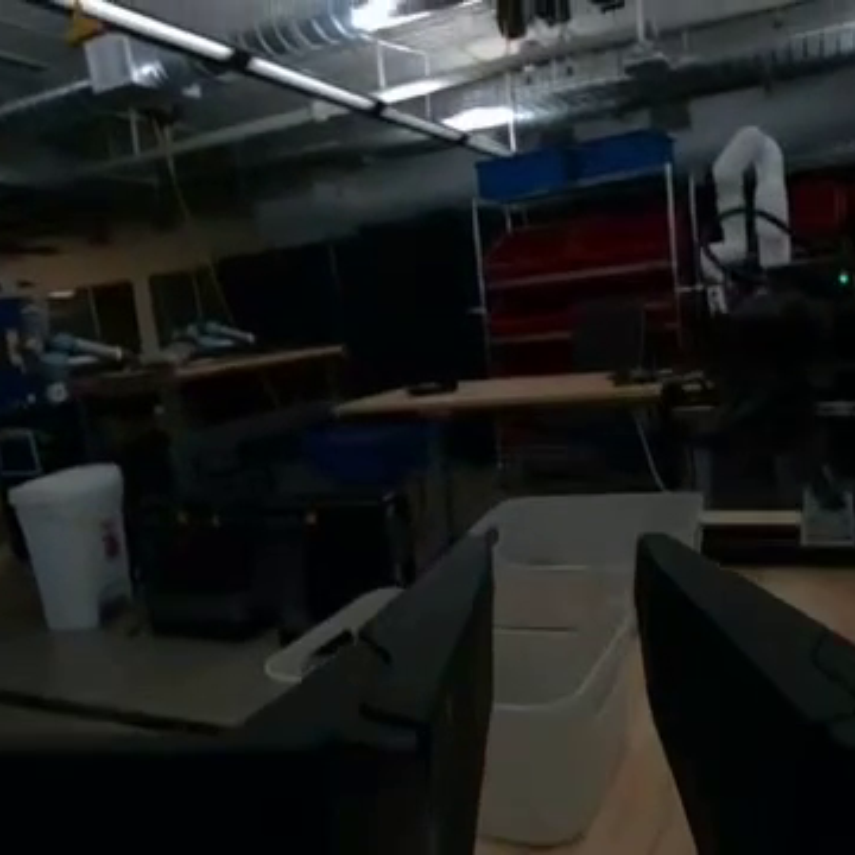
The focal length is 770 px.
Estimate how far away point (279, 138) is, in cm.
464.4
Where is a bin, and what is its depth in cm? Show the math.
Position in the image: (67, 502)
Edges: (60, 471), (101, 605)
Size in pixels = √((101 − 60)² + (605 − 471)²) = 140 px
Real size ≈ 56.8 cm
Distance = focal length × real size / size in pixels = 770 × 56.8 / 140 = 312.4 cm
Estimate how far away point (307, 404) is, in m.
3.804
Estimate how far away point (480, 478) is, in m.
4.005
